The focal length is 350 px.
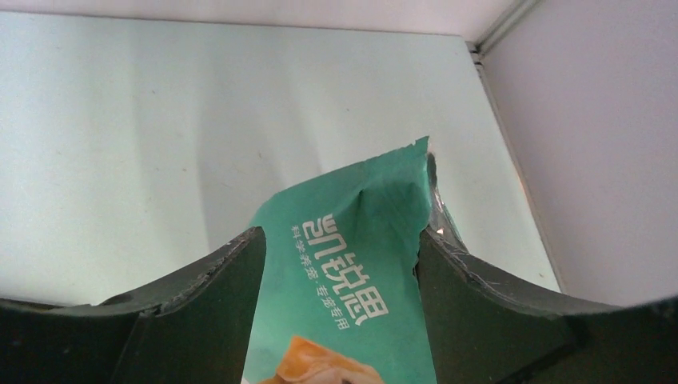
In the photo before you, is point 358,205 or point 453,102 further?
point 453,102

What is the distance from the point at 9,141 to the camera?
40.9 centimetres

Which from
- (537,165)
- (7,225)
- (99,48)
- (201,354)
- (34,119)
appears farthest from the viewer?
(537,165)

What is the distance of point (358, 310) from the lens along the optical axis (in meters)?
0.17

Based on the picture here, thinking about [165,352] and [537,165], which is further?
[537,165]

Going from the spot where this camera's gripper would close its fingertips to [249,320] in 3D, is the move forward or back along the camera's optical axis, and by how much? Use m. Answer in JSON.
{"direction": "back", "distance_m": 0.020}

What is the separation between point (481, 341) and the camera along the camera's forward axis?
78 mm

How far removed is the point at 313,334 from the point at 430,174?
112 mm

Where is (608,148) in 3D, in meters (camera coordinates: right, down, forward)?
(0.451, -0.074, 0.576)

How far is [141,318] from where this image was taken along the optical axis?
0.195 ft

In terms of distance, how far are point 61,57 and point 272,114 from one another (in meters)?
0.29

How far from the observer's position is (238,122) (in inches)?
20.13

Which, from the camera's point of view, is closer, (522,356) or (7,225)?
(522,356)

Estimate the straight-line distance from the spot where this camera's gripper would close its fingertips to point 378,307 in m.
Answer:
0.05

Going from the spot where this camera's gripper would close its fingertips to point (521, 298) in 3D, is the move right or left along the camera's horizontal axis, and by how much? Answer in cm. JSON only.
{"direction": "right", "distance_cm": 4.1}

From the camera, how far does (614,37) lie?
54.8 cm

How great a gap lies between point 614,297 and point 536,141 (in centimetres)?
31.3

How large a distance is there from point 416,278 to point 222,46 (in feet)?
1.72

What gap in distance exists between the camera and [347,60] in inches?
24.17

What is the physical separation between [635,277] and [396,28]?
1.984 feet

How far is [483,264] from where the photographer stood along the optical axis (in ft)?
0.34

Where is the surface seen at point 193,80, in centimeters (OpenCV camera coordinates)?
(-22.1, -16.6, 50.9)

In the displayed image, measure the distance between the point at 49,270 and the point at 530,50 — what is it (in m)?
0.85

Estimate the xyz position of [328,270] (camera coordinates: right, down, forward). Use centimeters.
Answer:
(-0.7, 3.8, 17.1)

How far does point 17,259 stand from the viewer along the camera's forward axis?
14.80 inches

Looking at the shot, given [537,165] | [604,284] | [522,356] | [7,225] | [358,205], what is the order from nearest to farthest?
[522,356], [358,205], [7,225], [604,284], [537,165]

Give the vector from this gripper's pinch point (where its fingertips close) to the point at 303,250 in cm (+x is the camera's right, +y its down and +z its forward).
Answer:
(-1.7, 1.0, 2.3)
